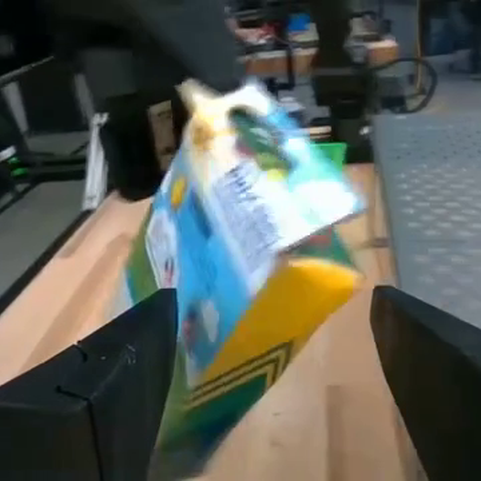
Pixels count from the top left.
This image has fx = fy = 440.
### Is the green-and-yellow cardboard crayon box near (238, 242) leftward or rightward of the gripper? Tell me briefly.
To reach the green-and-yellow cardboard crayon box near (238, 242), the hand has to go left.

